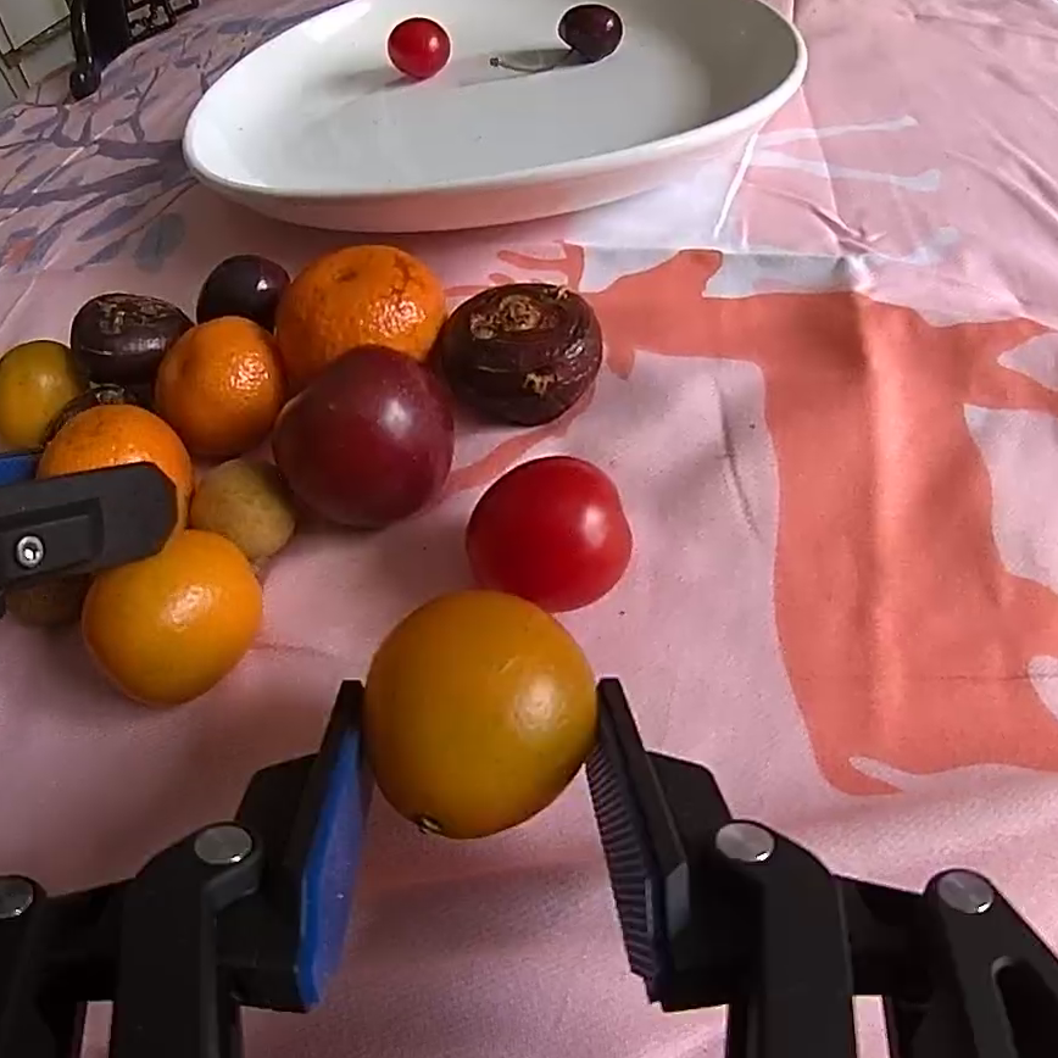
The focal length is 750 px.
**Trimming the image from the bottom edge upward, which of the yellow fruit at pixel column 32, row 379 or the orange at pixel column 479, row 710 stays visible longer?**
the yellow fruit

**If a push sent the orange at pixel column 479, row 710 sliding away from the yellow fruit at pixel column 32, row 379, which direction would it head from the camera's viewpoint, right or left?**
right

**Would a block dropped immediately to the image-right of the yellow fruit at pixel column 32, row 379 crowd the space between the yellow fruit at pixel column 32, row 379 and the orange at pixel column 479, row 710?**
yes

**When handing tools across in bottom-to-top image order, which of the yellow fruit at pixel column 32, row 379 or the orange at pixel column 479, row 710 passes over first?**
the orange

